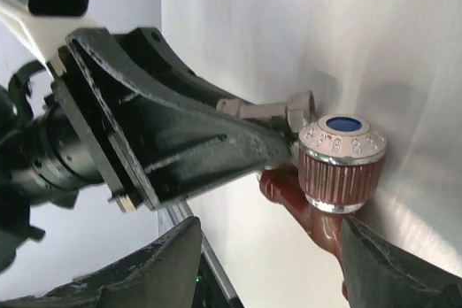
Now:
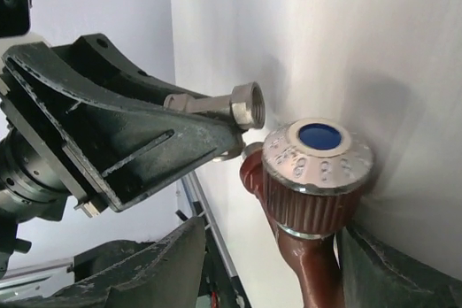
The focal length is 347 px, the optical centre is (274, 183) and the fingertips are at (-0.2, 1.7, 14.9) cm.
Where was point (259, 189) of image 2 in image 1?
[282, 193]
